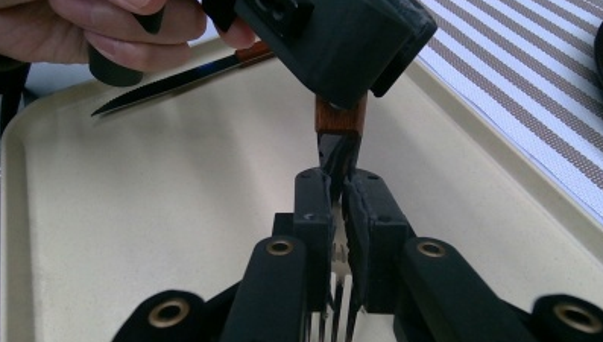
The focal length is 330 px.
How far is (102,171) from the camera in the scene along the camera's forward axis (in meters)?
0.21

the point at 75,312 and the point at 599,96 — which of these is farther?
the point at 599,96

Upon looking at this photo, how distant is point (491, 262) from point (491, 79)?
0.438 ft

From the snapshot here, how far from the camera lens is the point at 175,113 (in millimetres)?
228

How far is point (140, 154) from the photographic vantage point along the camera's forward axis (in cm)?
21.1

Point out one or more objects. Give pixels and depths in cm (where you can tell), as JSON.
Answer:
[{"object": "tines", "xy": [339, 309]}, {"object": "knife", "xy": [170, 79], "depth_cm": 23.8}]

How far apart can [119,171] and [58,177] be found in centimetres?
3.8

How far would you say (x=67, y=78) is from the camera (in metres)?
0.25

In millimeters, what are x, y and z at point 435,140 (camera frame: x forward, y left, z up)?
(201, -82, 19)

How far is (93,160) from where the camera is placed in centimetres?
21.0

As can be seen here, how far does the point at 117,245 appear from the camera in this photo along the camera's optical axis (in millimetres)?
180

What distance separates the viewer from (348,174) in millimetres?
90

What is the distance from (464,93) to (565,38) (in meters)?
0.10

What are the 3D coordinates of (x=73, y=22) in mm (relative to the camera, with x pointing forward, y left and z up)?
(146, 101, 66)

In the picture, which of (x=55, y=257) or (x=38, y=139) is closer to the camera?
(x=55, y=257)

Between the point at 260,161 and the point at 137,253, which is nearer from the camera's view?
the point at 137,253

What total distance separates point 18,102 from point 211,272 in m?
0.20

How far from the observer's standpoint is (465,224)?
0.17 metres
